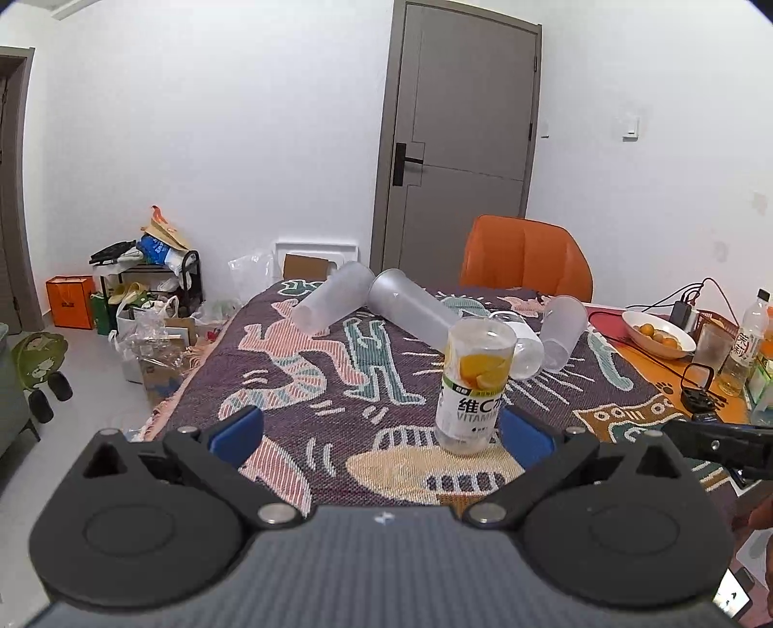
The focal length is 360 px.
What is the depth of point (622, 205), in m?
1.082
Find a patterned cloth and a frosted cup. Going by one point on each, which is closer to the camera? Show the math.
Patterned cloth: at (347, 397), depth ~ 39.7 cm
Frosted cup: at (342, 295), depth ~ 56.3 cm
Comparison: 39.7 < 56.3
Closer: patterned cloth
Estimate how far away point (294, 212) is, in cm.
178.0
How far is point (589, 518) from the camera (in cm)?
5.1
